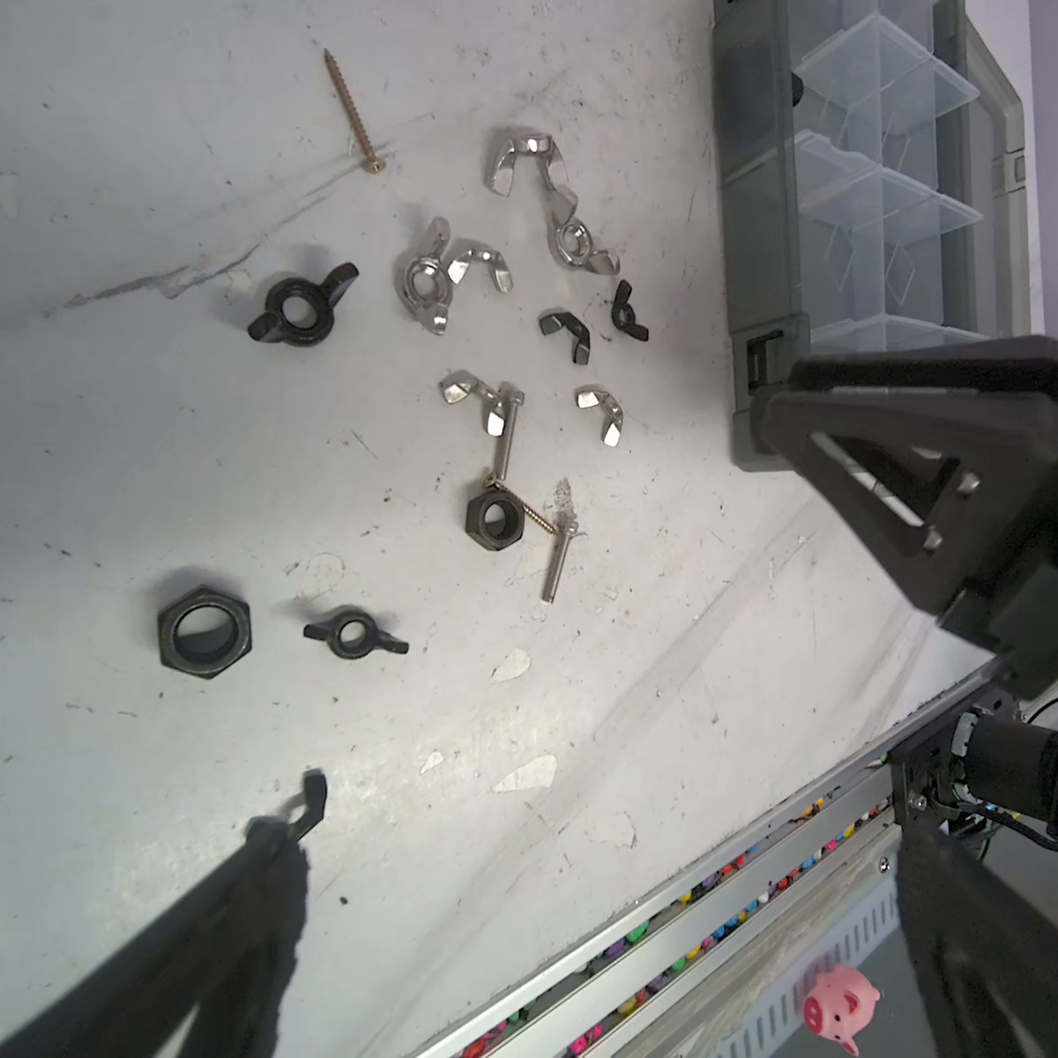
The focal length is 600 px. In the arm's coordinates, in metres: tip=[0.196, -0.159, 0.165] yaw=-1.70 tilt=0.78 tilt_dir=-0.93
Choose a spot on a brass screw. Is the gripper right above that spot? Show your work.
Brass screw: pixel (373, 163)
Spot straight below the gripper: (363, 688)
Gap right in the picture ≈ 0.000 m
Gap up in the picture ≈ 0.179 m
Picture right, in the arm's axes = (cos(yaw), sin(yaw)) = (cos(-1.70), sin(-1.70)) = (-0.129, -0.992)
Picture up, in the arm's axes = (-sin(yaw), cos(yaw)) = (0.992, -0.129)
Move = gap right × picture right + gap up × picture up = 0.000 × (-0.129, -0.992) + 0.179 × (0.992, -0.129) = (0.178, -0.023) m
Goal = tip + move = (0.196, -0.159) + (0.178, -0.023) = (0.374, -0.182) m
Distance to move = √(0.178² + (-0.023)²) = 0.179 m
Lined up (within 0.02 m)? 0.179 ≥ 0.02, so no
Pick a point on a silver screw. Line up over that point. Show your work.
Silver screw: pixel (567, 523)
Spot straight below the gripper: (363, 688)
Gap right in the picture ≈ 0.084 m
Gap up in the picture ≈ 0.058 m
Picture right, in the arm's axes = (cos(yaw), sin(yaw)) = (cos(-1.70), sin(-1.70)) = (-0.129, -0.992)
Picture up, in the arm's axes = (-sin(yaw), cos(yaw)) = (0.992, -0.129)
Move = gap right × picture right + gap up × picture up = 0.084 × (-0.129, -0.992) + 0.058 × (0.992, -0.129) = (0.047, -0.091) m
Goal = tip + move = (0.196, -0.159) + (0.047, -0.091) = (0.243, -0.250) m
Distance to move = √(0.047² + (-0.091)²) = 0.102 m
Lined up before moving (within 0.02 m)? 0.102 ≥ 0.02, so no
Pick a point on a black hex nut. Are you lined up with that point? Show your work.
Black hex nut: pixel (203, 663)
Spot straight below the gripper: (363, 688)
Gap right in the picture ≈ -0.048 m
Gap up in the picture ≈ 0.016 m
Picture right, in the arm's axes = (cos(yaw), sin(yaw)) = (cos(-1.70), sin(-1.70)) = (-0.129, -0.992)
Picture up, in the arm's axes = (-sin(yaw), cos(yaw)) = (0.992, -0.129)
Move = gap right × picture right + gap up × picture up = -0.048 × (-0.129, -0.992) + 0.016 × (0.992, -0.129) = (0.022, 0.046) m
Goal = tip + move = (0.196, -0.159) + (0.022, 0.046) = (0.218, -0.113) m
Distance to move = √(0.022² + 0.046²) = 0.051 m
Lined up (within 0.02 m)? 0.051 ≥ 0.02, so no
